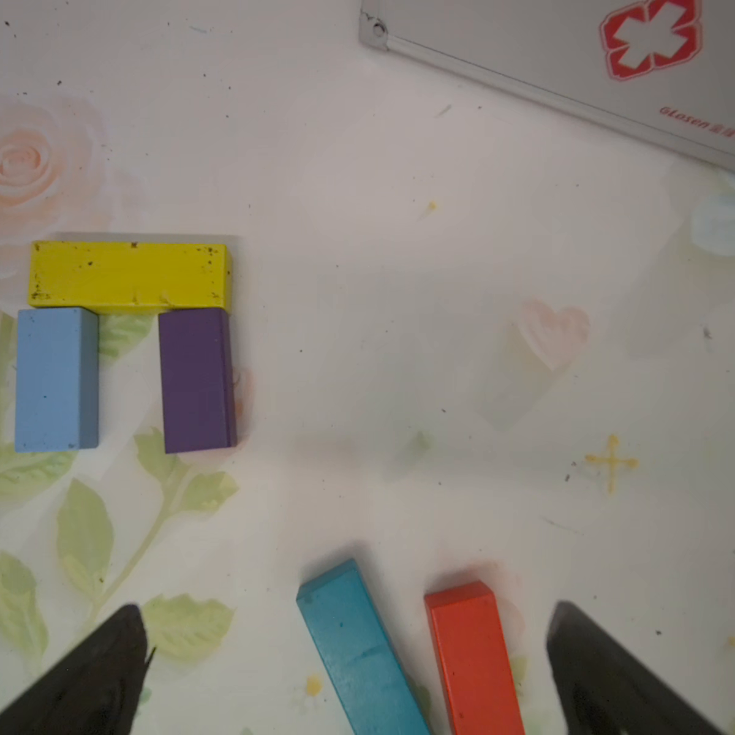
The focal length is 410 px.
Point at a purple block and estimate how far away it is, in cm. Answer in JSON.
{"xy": [196, 381], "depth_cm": 18.5}
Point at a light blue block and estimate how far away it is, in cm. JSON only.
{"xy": [57, 381], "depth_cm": 18.3}
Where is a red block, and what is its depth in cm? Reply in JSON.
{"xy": [467, 655], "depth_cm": 17.9}
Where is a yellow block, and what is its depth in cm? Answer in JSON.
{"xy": [129, 275], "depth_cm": 18.8}
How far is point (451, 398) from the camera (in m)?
0.203
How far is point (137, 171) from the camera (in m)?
0.207
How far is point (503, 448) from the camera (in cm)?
20.2
